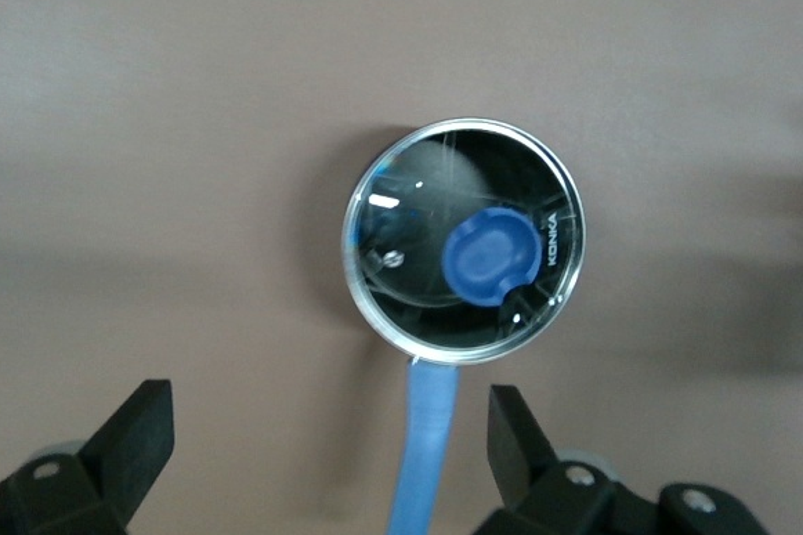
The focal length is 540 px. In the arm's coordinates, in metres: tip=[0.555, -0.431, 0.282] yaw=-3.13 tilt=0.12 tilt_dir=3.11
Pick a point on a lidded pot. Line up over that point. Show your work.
Lidded pot: pixel (465, 239)
Where the gripper would land: (312, 255)
Error right in the picture ≈ 0.092 m
Error up in the picture ≈ 0.028 m
Picture right, in the arm's axes = (cos(yaw), sin(yaw)) = (cos(-3.13), sin(-3.13)) = (-1.000, -0.012)
Picture up, in the arm's axes = (-sin(yaw), cos(yaw)) = (0.012, -1.000)
Move = error right * picture right + error up * picture up = 0.092 * (-1.000, -0.012) + 0.028 * (0.012, -1.000) = (-0.092, -0.029) m
New position = tip + move = (0.555, -0.431) + (-0.092, -0.029) = (0.463, -0.460) m
Length of the move = sqrt((-0.092)^2 + (-0.029)^2) = 0.096 m
Lined up before the move (within 0.02 m)? 0.096 >= 0.02, so no
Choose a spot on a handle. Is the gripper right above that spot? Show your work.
Handle: pixel (423, 456)
Where the gripper would land: (312, 255)
Error right in the picture ≈ 0.072 m
Error up in the picture ≈ -0.133 m
Picture right, in the arm's axes = (cos(yaw), sin(yaw)) = (cos(-3.13), sin(-3.13)) = (-1.000, -0.012)
Picture up, in the arm's axes = (-sin(yaw), cos(yaw)) = (0.012, -1.000)
Move = error right * picture right + error up * picture up = 0.072 * (-1.000, -0.012) + (-0.133) * (0.012, -1.000) = (-0.074, 0.132) m
New position = tip + move = (0.555, -0.431) + (-0.074, 0.132) = (0.481, -0.299) m
Length of the move = sqrt((-0.074)^2 + 0.132^2) = 0.151 m
Lined up (within 0.02 m)? 0.151 >= 0.02, so no
